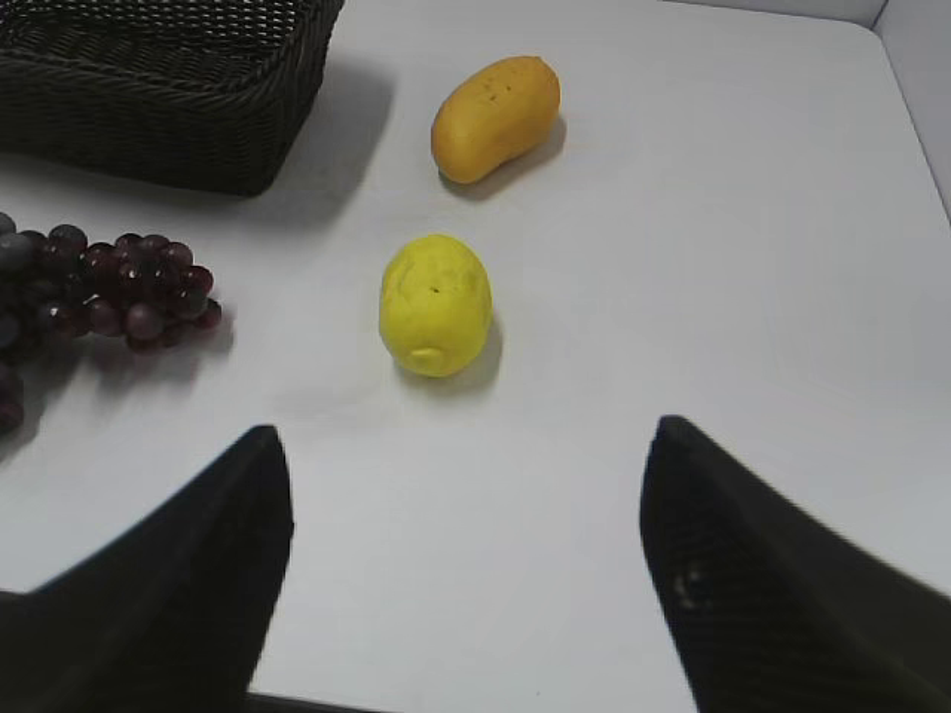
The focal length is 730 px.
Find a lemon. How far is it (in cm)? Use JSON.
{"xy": [437, 293], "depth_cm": 34.5}
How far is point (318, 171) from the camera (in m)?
0.478
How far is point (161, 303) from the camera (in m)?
0.361
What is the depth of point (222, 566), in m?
0.089
